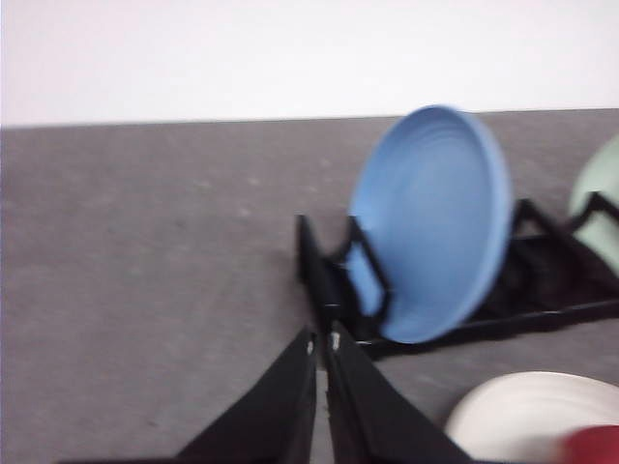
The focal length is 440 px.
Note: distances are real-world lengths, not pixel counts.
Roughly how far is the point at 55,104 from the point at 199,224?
36.9cm

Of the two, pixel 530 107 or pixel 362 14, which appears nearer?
pixel 362 14

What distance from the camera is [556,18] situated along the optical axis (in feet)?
2.426

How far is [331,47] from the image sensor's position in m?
0.707

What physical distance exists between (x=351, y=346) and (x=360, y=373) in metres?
0.012

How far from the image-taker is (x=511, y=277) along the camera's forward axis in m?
0.425

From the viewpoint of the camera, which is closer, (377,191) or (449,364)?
(449,364)

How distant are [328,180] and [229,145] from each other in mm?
177

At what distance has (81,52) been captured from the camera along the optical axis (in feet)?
2.134

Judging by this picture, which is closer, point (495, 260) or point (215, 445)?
point (215, 445)

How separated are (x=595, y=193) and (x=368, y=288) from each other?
0.275 metres

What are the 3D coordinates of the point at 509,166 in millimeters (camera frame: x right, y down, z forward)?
(281, -97, 663)

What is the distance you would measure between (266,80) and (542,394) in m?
0.591

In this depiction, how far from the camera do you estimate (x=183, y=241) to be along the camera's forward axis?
1.641ft

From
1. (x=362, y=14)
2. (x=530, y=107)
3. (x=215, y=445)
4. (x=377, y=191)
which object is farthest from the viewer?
(x=530, y=107)

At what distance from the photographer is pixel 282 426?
7.5 centimetres

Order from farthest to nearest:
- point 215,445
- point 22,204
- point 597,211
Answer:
point 22,204 → point 597,211 → point 215,445

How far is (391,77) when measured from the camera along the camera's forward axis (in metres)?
0.754

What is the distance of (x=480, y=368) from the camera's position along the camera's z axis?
0.380m

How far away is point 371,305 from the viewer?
39.8cm

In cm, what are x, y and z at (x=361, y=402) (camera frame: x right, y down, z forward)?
(0.7, 3.2, 8.2)

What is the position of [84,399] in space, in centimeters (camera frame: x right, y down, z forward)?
(-18.5, 13.2, 34.5)
